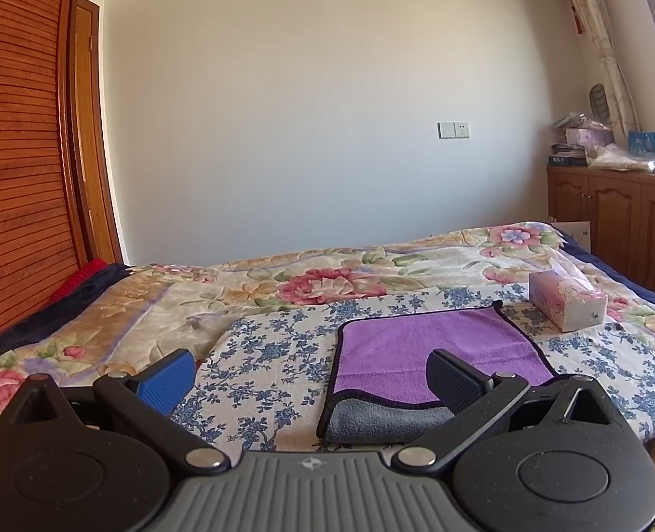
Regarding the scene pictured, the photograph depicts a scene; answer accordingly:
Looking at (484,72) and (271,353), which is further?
(484,72)

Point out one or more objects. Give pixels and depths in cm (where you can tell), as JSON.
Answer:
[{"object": "blue-flowered cloth", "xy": [271, 360], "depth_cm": 53.1}, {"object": "purple towel", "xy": [426, 345]}, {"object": "floral quilt", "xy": [291, 282], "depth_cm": 95.7}]

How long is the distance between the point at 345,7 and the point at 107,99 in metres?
1.473

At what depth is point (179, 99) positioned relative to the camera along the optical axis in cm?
171.0

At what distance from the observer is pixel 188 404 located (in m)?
0.420

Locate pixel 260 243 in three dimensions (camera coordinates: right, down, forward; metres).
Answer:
(-0.364, -0.121, 1.940)

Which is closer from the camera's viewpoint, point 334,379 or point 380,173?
point 334,379

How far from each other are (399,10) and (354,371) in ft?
6.327

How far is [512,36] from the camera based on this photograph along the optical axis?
5.185ft

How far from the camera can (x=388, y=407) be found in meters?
0.357

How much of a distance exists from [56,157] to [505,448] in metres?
1.144

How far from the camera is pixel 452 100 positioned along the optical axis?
1714mm

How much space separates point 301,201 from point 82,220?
1.168 metres

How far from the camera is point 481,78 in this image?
1.671 m

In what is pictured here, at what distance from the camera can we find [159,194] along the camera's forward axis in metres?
1.861

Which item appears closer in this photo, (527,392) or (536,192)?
(527,392)

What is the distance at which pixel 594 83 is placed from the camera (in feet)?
5.018

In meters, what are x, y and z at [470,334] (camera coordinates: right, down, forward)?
(0.224, 0.107, 0.526)
